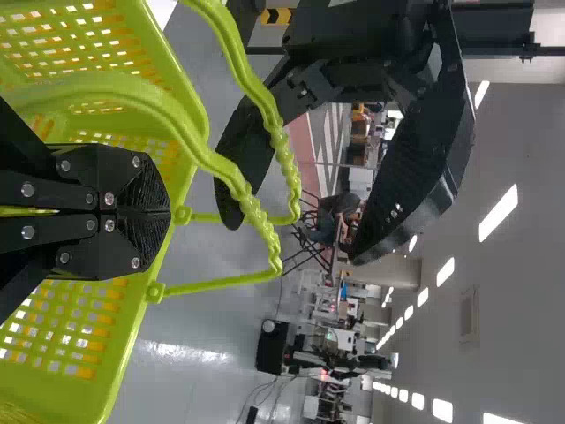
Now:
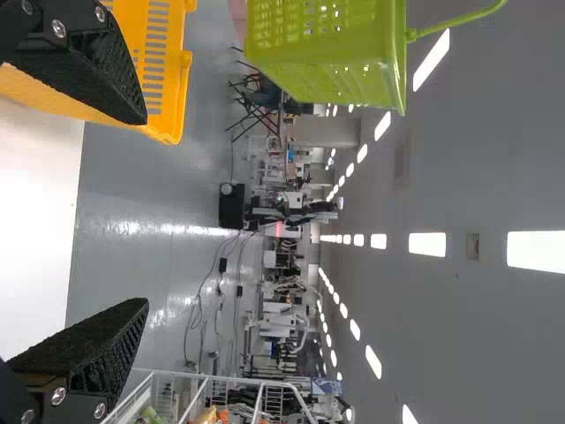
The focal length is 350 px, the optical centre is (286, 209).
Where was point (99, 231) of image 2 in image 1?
hidden
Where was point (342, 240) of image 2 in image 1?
[397, 395]
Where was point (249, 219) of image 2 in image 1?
[289, 364]
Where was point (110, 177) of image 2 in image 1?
hidden
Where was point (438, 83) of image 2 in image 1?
[508, 236]
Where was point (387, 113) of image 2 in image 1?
[451, 259]
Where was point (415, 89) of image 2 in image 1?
[481, 240]
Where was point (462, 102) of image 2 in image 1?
[540, 262]
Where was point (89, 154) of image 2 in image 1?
hidden
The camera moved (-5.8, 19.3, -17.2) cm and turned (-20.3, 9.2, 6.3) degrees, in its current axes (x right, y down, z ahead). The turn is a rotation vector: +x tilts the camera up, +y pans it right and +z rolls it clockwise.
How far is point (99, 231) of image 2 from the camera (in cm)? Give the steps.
In image 1: hidden, so can't triangulate
Depth ≈ 185.8 cm
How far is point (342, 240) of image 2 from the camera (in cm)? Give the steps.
In image 1: (397, 395)
Lens distortion: small
Corrected for the turn = (397, 395) rotated by (20.3, -9.2, -6.3) degrees = (340, 244)
Disparity in y = 244 − 240 = 4 px, too small to triangulate
Depth ≈ 872.1 cm
